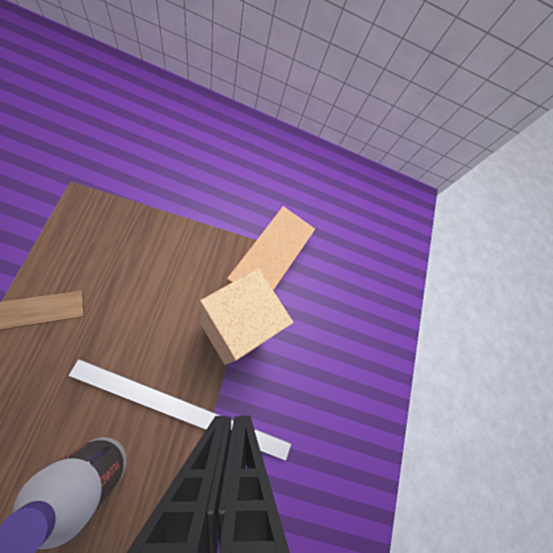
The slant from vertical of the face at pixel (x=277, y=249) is 90°.
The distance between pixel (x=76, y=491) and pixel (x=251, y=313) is 0.20 metres.
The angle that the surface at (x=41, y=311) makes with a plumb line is 90°.
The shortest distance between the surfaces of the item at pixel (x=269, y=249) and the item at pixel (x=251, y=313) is 0.01 metres.
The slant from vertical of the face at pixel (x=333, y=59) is 0°.
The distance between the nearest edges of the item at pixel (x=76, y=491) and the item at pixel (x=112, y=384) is 0.05 metres.
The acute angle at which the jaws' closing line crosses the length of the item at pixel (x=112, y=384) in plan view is 21°.
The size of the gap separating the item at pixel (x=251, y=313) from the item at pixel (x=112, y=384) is 0.06 metres.
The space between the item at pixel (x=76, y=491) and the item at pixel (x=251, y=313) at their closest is 0.15 metres.
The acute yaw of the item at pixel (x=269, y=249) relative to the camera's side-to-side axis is 57°.
